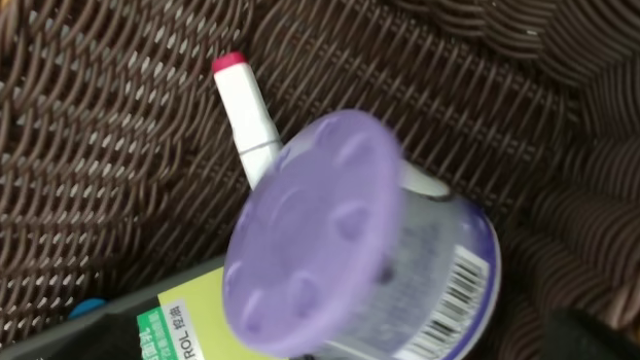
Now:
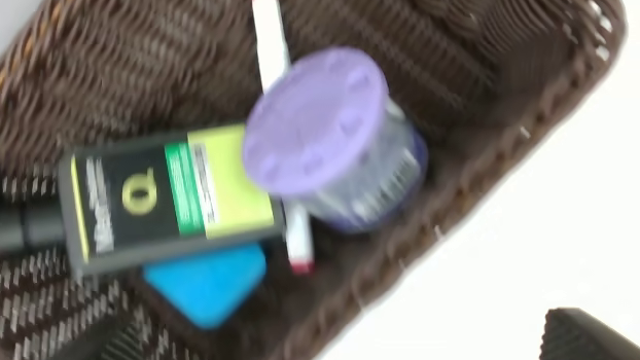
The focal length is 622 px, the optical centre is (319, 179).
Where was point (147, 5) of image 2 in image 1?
[61, 121]
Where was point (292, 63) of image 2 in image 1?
[284, 145]
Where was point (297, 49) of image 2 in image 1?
[289, 125]
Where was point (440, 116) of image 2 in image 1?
[509, 176]
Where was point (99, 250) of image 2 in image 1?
out of view
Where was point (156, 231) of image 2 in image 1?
out of view
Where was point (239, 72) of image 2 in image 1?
[219, 169]
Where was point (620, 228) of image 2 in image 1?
out of view
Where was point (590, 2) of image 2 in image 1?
out of view
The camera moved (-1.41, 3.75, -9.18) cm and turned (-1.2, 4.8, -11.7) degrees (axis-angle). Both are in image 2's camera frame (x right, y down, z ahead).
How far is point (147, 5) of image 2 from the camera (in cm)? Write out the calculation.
Match in image 1: (61, 121)
Lens distortion: small
Corrected for the turn = (61, 121) rotated by (1.2, -4.8, 11.7) degrees = (17, 47)
Parallax in x = 17 − 147 = -130 px
Pixels from centre = 17 − 319 = -302 px
Depth = (focal length × move right − pixels from centre × move ahead) / parallax = (622 × (-1.41) − (-302) × (-9.18)) / (-130) = (-877.02 − 2772.36) / (-130) = -3649.38 / (-130) = 28.1 cm
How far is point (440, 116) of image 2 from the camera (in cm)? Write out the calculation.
Match in image 1: (509, 176)
Lens distortion: small
Corrected for the turn = (509, 176) rotated by (1.2, -4.8, 11.7) degrees = (452, 196)
Parallax in y = 196 − 116 = 80 px
Pixels from centre = 196 − 179 = 17 px
Depth = (focal length × move down − pixels from centre × move ahead) / parallax = (622 × 3.75 − 17 × (-9.18)) / 80 = (2332.5 − (-156.06)) / 80 = 2488.56 / 80 = 31.1 cm
